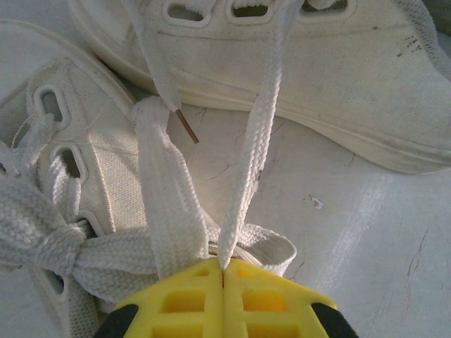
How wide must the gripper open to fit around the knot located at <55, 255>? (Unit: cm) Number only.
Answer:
1.0
